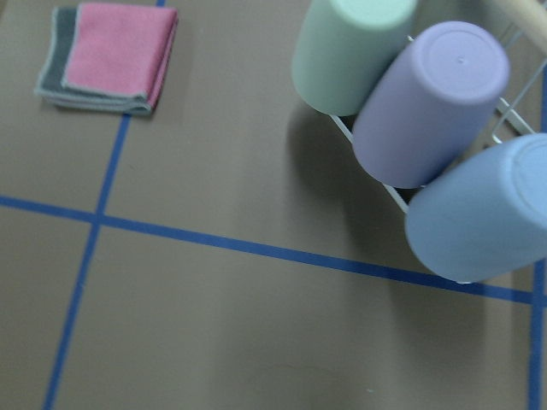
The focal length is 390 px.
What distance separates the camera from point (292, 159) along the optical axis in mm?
379

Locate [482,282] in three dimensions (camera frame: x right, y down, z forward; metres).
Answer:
(0.178, 0.067, 0.335)

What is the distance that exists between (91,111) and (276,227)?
235 mm

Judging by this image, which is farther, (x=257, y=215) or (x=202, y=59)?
(x=202, y=59)

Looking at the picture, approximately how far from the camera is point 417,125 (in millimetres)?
234

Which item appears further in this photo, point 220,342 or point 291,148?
point 291,148

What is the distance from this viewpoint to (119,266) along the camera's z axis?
0.377m

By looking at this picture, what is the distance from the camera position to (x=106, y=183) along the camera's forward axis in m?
0.398

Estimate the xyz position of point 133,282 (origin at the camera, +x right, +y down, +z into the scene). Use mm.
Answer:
(-132, 74, 372)

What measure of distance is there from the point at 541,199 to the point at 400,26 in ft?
0.411

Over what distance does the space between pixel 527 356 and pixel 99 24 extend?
51.6 cm

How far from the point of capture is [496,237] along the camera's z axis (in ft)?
0.683

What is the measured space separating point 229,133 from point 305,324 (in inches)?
7.70

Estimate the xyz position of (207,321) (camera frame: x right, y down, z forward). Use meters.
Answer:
(-0.060, 0.107, 0.356)

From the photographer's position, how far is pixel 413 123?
235 millimetres

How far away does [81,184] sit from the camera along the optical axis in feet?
1.315

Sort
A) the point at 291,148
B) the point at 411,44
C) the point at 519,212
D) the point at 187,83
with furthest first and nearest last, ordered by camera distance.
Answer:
the point at 187,83
the point at 291,148
the point at 411,44
the point at 519,212

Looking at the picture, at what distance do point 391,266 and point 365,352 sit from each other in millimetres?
76

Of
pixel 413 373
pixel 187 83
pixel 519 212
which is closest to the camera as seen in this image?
pixel 519 212

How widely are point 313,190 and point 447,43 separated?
18.1 centimetres

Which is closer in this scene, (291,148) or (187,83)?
(291,148)

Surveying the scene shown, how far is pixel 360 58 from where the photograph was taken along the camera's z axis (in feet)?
0.839

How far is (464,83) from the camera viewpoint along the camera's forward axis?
0.695ft
